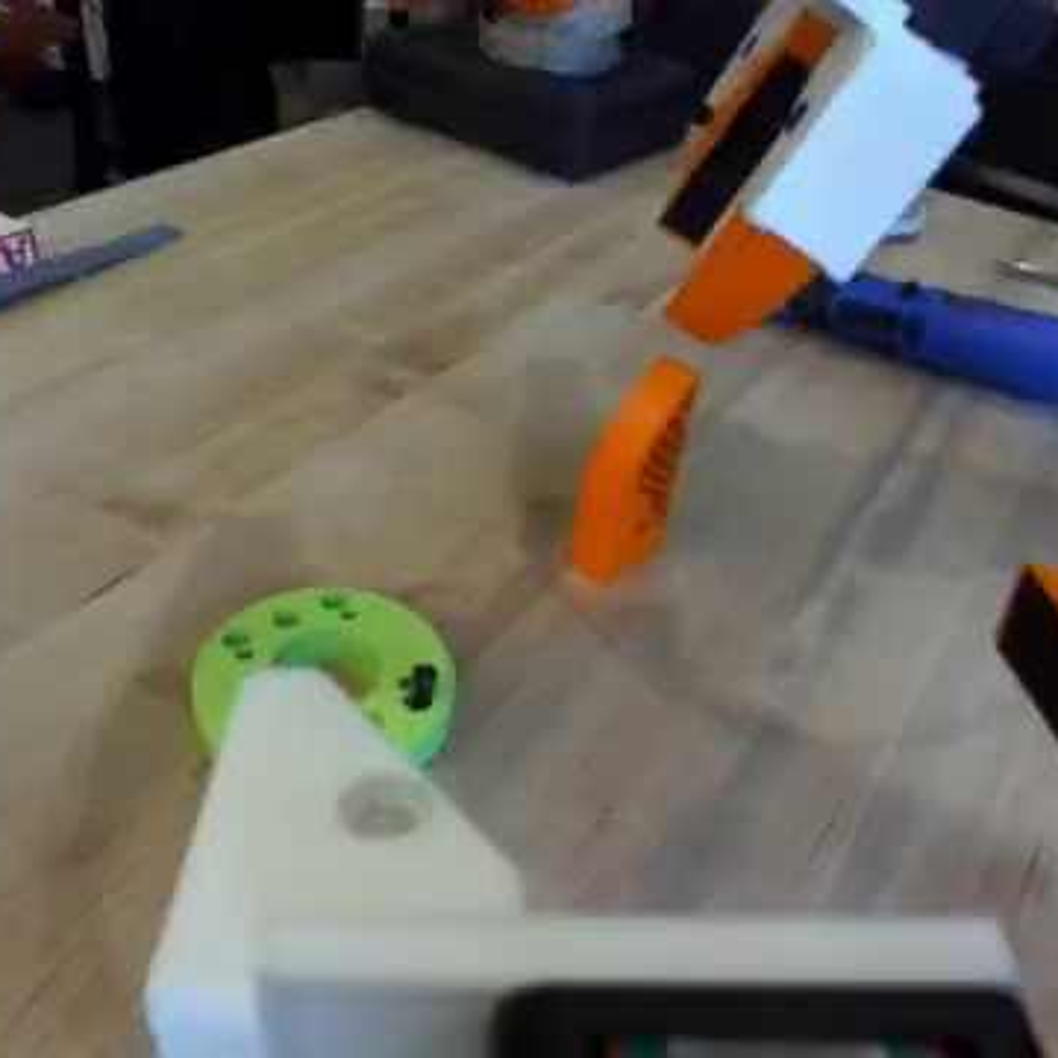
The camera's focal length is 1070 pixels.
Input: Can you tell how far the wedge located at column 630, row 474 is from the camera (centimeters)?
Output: 41.7cm.
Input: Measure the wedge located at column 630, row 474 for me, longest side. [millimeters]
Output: 94mm.
